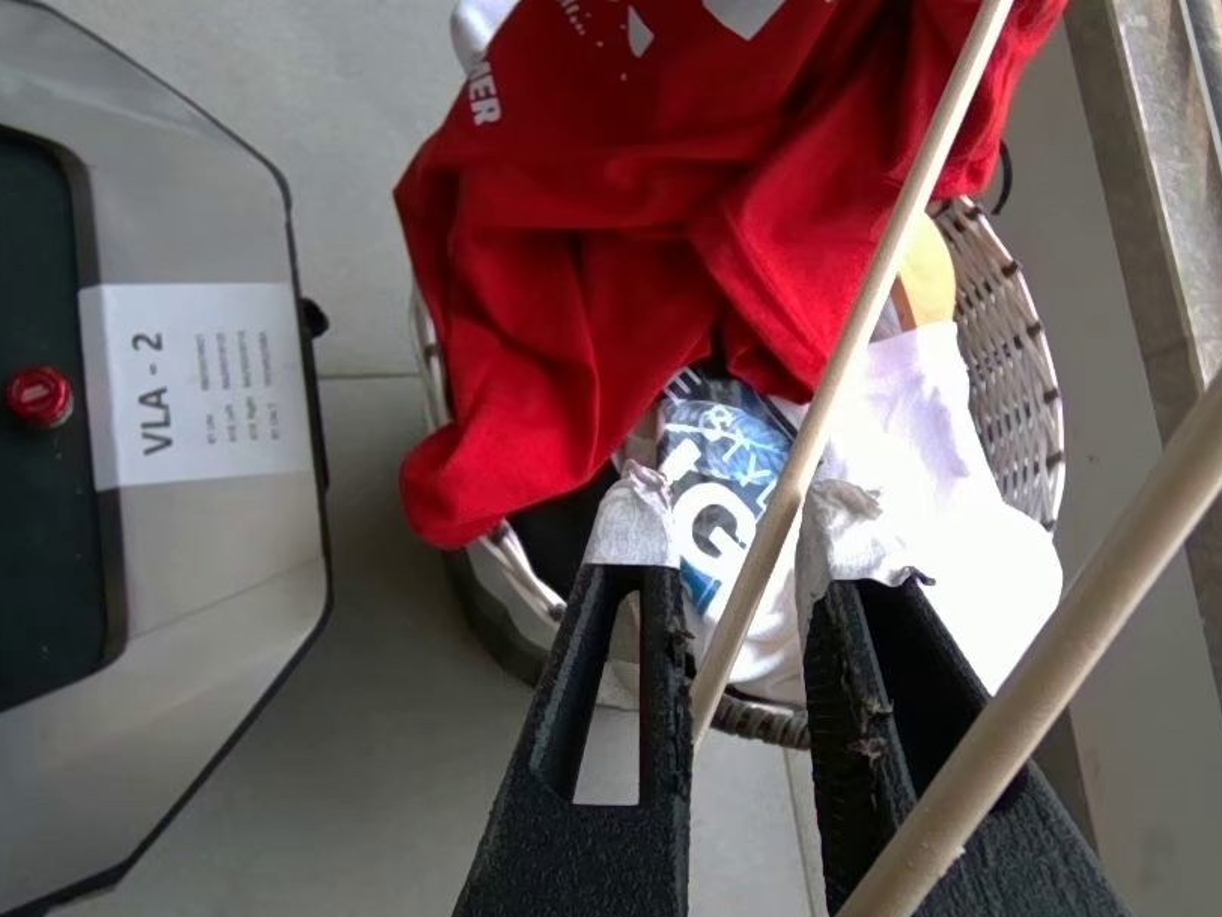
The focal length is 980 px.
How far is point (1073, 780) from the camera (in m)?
0.863
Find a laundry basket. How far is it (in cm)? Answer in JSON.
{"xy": [513, 584], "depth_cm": 43.5}
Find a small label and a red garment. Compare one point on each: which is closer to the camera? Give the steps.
Small label: pixel (193, 348), depth ≈ 48.9 cm
Red garment: pixel (647, 193), depth ≈ 40.3 cm
Comparison: 40.3 < 48.9
Closer: red garment
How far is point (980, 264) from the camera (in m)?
0.580
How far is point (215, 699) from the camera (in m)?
0.468
